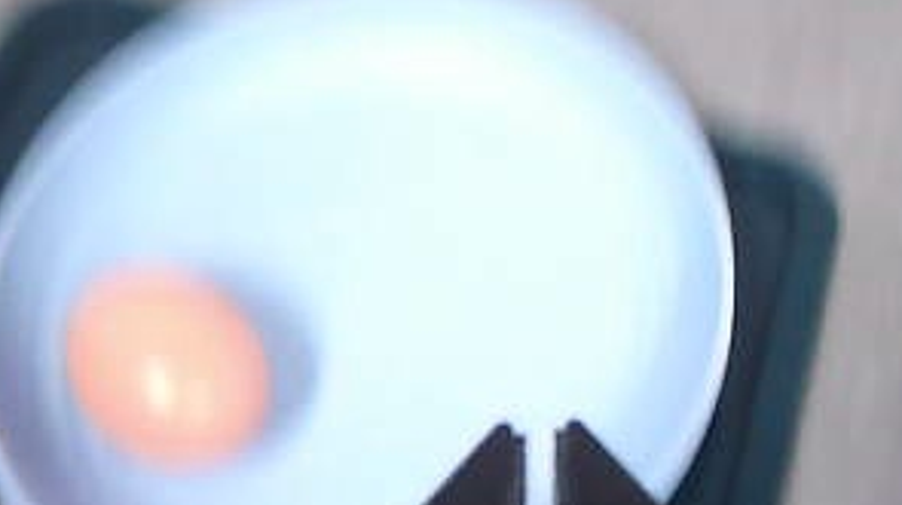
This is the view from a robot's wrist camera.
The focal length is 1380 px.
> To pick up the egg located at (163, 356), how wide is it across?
roughly 0.048 m
